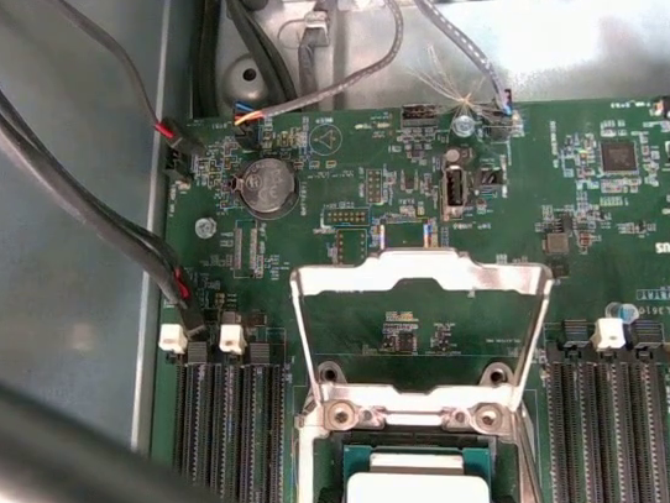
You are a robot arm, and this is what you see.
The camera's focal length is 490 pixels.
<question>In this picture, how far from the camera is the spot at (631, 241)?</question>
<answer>16.2 centimetres</answer>
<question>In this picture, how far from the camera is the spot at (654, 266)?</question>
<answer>15.9 centimetres</answer>
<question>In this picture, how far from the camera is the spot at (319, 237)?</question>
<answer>17.5 centimetres</answer>
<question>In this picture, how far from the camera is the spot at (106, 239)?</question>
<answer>11.5 centimetres</answer>
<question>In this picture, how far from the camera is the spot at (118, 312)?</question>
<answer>15.6 centimetres</answer>
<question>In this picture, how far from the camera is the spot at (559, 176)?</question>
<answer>16.8 centimetres</answer>
